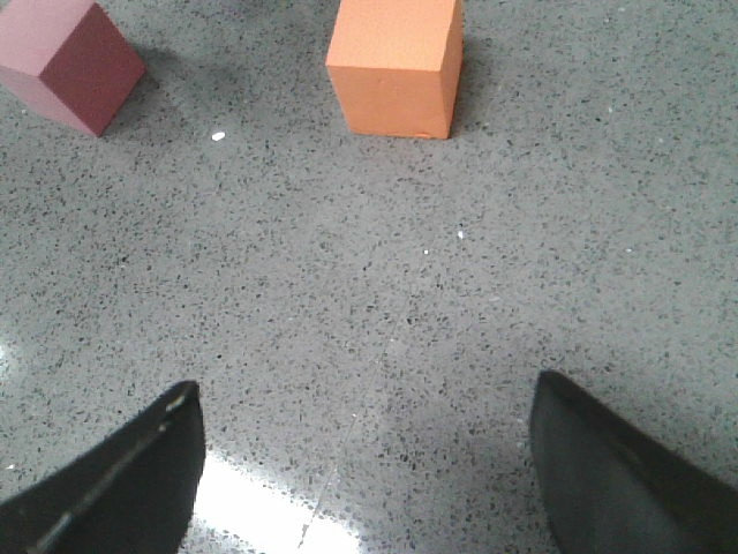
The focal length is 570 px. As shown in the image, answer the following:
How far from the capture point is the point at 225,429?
0.288 meters

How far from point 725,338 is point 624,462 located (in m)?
0.227

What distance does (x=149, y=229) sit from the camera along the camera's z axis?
341 mm

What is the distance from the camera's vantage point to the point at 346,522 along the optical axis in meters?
0.263

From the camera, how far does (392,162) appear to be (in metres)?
0.332

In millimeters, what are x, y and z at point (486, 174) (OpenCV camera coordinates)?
(68, -50, 319)

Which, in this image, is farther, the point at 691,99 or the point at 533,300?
the point at 691,99

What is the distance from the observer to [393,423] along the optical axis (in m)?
0.276

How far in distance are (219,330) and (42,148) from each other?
187 mm

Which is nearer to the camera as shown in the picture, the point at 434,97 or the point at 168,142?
the point at 434,97

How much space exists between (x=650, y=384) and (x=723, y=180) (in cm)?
11.6

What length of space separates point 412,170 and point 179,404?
0.810 ft

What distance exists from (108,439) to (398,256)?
0.754 ft

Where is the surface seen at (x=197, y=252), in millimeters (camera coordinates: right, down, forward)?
(-97, -7, 329)

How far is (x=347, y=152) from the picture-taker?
34.0 cm

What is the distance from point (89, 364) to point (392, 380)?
0.168 m

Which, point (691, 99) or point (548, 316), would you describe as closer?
point (548, 316)

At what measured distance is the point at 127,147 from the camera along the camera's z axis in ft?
1.202

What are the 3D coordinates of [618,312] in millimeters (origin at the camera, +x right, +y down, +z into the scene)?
(124, 24, 279)

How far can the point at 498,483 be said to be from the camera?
0.259 m

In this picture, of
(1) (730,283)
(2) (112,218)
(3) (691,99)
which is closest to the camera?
(1) (730,283)

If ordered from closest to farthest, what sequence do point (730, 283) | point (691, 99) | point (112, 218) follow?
point (730, 283) → point (691, 99) → point (112, 218)

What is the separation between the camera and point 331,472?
10.71 inches
